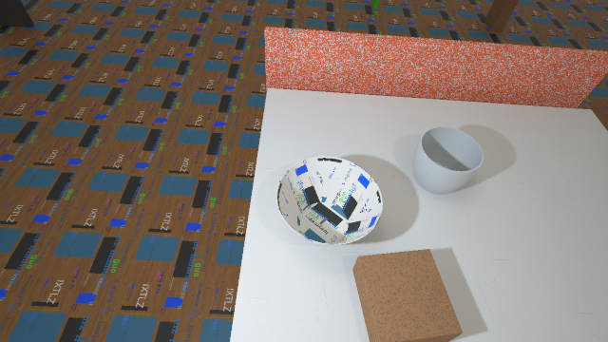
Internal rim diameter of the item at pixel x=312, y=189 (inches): 8.0
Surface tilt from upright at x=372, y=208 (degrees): 25
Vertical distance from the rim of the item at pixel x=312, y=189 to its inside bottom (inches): 3.9
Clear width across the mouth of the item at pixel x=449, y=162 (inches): 5.2
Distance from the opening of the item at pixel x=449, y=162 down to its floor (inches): 4.0
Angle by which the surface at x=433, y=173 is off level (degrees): 88
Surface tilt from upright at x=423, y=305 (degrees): 90
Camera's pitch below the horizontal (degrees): 51
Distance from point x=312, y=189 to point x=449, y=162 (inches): 14.4
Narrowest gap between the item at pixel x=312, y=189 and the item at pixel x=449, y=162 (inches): 5.5
